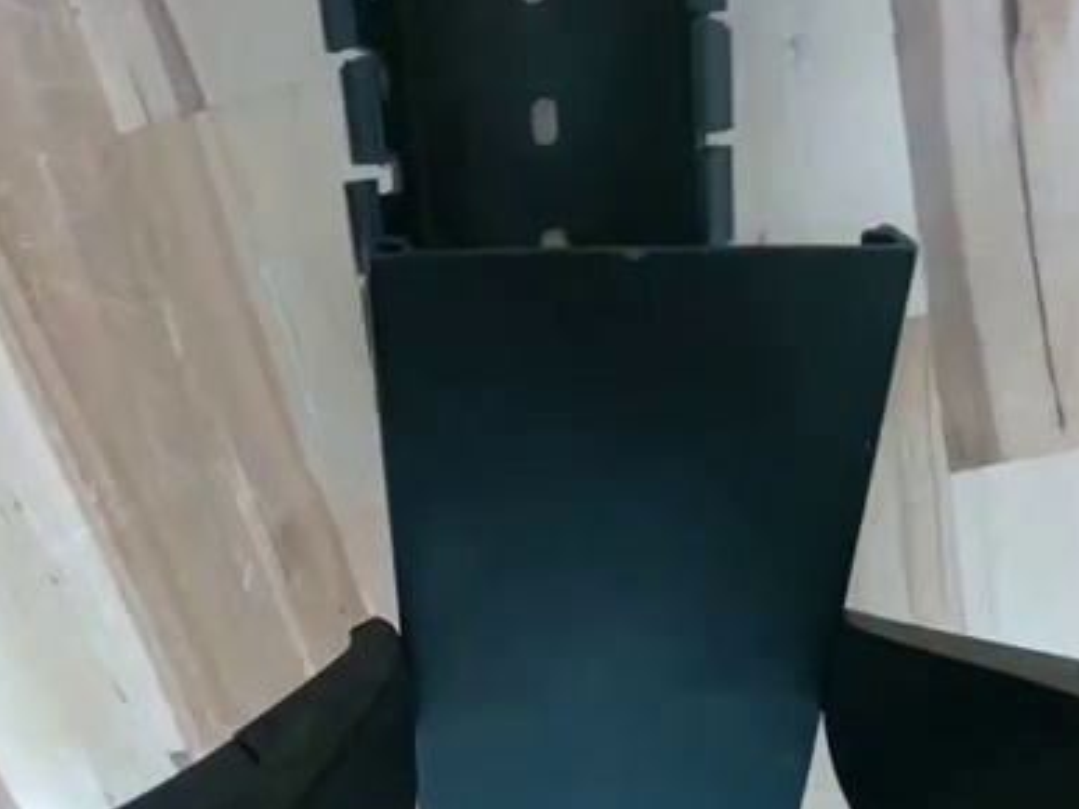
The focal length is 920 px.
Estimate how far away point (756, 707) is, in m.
0.11
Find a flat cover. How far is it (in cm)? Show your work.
Pixel: (617, 548)
Endpoints: (406, 625), (844, 615)
Size in pixels = √((844 - 406)² + (625 - 615)²) = 438 px
True size ≈ 4.9 cm
Depth = focal length × true size / size in pixels = 920 × 4.9 / 438 = 10.3 cm
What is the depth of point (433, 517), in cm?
9.6
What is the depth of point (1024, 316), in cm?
16.2
